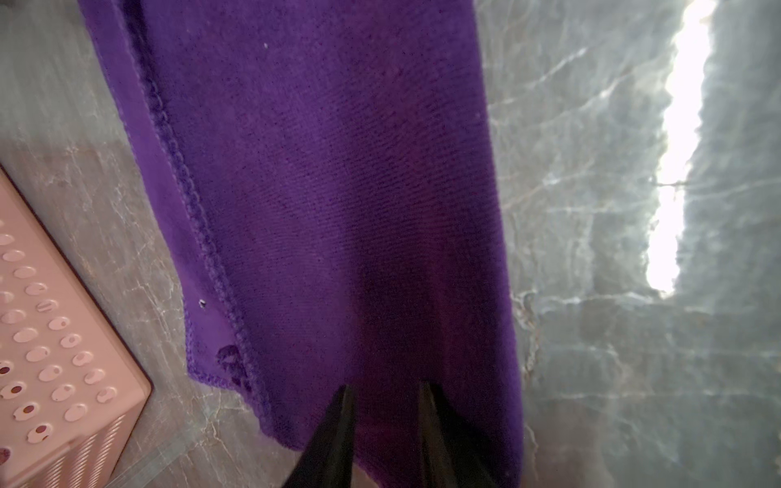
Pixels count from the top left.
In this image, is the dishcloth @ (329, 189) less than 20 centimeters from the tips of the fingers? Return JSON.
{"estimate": true}
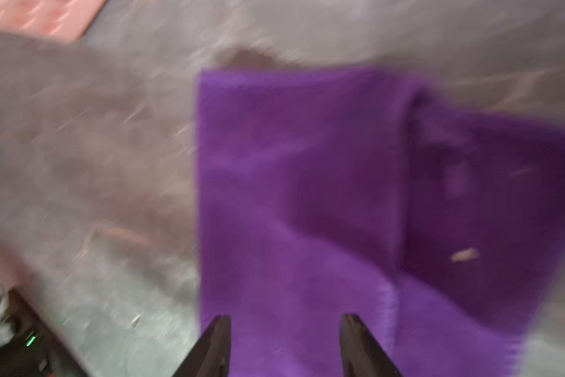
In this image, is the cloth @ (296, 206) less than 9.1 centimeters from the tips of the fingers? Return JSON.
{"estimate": true}
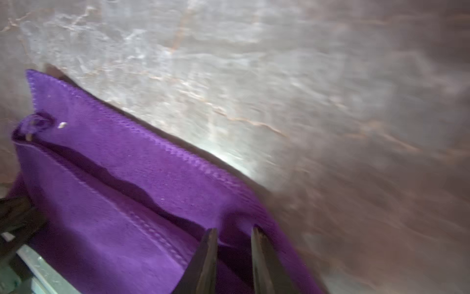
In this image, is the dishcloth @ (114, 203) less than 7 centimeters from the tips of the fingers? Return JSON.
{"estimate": false}
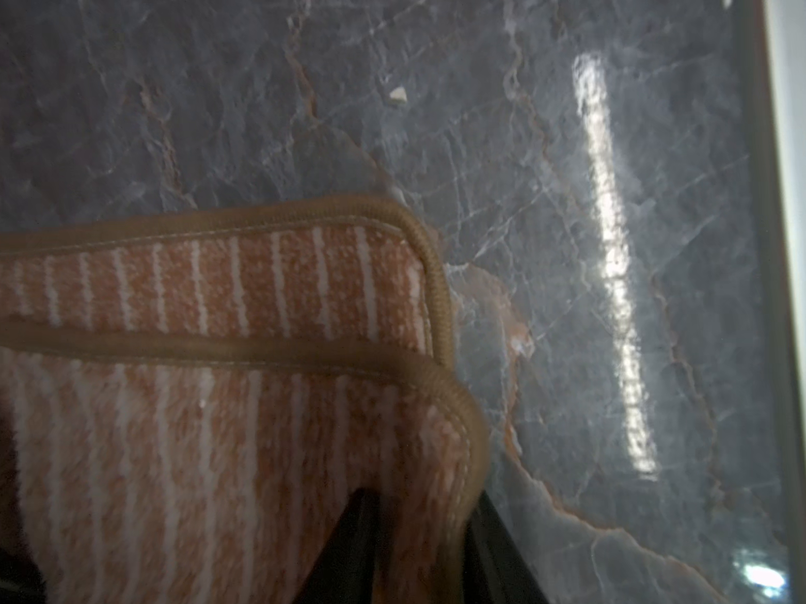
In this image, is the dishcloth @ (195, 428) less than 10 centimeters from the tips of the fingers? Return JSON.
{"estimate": true}
